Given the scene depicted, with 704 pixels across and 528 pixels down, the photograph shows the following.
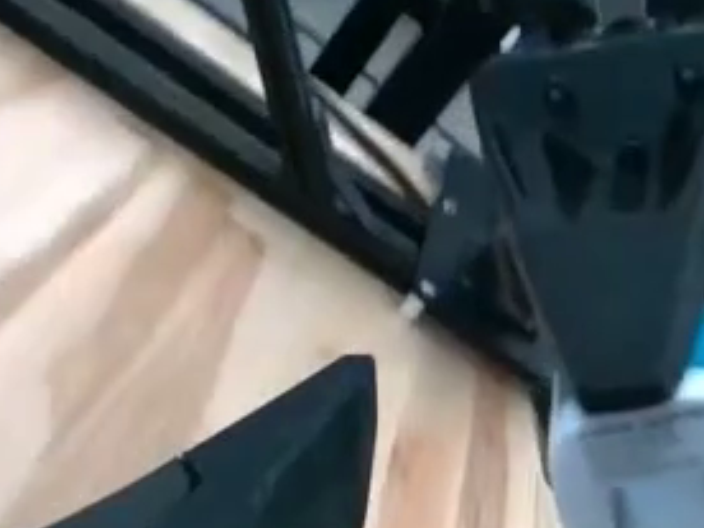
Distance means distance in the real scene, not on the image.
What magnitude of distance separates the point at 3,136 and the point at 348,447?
38.3cm

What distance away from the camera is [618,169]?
0.459ft

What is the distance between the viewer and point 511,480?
456 millimetres

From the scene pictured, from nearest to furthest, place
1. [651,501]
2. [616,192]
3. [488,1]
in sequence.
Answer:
[651,501], [616,192], [488,1]

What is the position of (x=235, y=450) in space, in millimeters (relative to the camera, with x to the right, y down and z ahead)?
(-10, 17, 80)

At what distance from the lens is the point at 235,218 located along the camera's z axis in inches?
19.11

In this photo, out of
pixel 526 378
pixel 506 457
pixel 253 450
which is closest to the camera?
pixel 253 450

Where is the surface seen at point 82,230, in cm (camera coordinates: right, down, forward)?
(-12.2, -1.6, 41.5)

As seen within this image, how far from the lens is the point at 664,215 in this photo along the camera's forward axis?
0.123m

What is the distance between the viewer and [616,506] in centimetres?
10.1

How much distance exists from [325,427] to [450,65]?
29.88 inches

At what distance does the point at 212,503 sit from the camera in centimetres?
7.0

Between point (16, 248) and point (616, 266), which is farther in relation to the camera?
point (16, 248)

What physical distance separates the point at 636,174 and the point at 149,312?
0.301m

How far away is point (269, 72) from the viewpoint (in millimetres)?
474

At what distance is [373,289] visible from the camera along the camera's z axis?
1.671ft

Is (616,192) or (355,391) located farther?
(616,192)

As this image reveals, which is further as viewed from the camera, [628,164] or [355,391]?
[628,164]

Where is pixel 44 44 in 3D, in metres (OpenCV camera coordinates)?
(-0.165, -0.121, 0.492)

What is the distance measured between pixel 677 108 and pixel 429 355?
0.361 m

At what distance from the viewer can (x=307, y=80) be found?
0.484 m

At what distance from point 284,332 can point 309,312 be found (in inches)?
1.07

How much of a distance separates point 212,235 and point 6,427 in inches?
6.43
